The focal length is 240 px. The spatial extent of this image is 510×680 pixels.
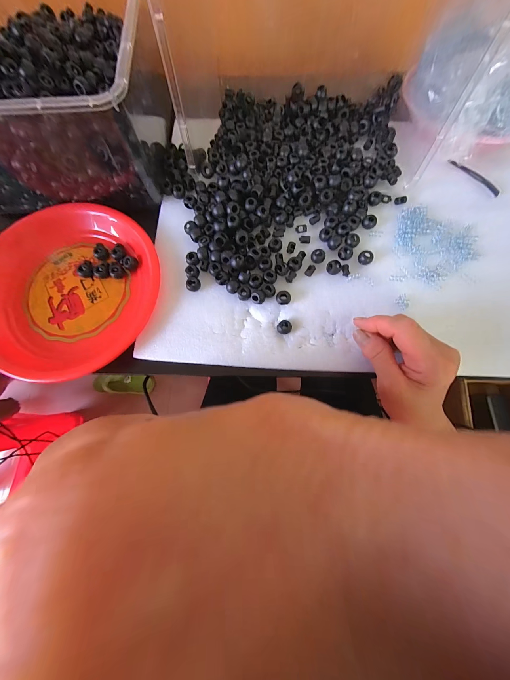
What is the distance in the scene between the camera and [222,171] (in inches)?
12.80

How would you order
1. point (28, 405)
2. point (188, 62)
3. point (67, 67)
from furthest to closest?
point (28, 405), point (188, 62), point (67, 67)

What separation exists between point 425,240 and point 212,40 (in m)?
0.378

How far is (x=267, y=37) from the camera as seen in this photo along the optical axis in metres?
0.316

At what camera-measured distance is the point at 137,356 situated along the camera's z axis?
287 millimetres

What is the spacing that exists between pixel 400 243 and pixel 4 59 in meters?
0.485

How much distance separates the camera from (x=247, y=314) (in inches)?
11.88

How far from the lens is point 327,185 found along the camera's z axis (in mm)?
308

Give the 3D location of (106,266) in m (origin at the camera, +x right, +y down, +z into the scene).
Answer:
(-0.192, -0.095, 0.314)

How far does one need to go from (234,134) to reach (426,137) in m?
0.247

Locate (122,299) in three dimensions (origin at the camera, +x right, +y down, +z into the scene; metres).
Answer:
(-0.172, -0.052, 0.313)

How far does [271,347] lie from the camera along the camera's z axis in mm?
288

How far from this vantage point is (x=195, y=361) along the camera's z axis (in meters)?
0.287

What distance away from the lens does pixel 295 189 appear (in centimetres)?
31.1

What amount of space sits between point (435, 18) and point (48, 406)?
1421 millimetres

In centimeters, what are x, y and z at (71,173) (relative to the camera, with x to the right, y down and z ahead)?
(-21.6, -19.6, 28.5)

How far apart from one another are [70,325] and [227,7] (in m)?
0.440

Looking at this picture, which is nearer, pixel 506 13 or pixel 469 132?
pixel 506 13

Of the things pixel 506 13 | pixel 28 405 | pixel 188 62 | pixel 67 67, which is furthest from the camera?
pixel 28 405

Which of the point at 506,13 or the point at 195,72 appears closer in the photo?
the point at 506,13

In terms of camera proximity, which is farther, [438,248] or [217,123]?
[217,123]

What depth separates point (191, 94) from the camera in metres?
0.339

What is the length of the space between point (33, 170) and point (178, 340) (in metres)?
0.253
